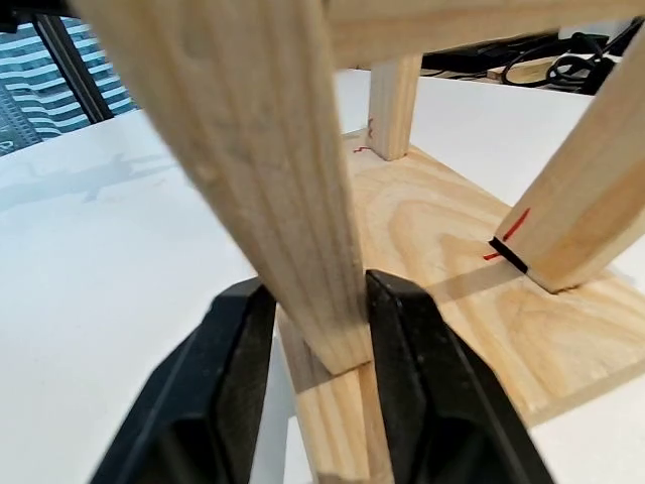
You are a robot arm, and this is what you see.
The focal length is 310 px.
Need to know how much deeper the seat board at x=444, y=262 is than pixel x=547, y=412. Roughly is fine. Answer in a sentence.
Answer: The seat board at x=444, y=262 is farther by 46 millimetres.
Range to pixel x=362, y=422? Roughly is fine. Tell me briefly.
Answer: Around 106 millimetres.
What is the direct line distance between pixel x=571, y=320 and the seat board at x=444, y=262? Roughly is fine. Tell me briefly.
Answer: approx 52 millimetres
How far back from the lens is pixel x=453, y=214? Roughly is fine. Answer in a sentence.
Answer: The camera is 178 millimetres from pixel x=453, y=214.
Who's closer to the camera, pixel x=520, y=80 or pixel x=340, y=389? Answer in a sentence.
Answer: Pixel x=340, y=389 is closer to the camera.
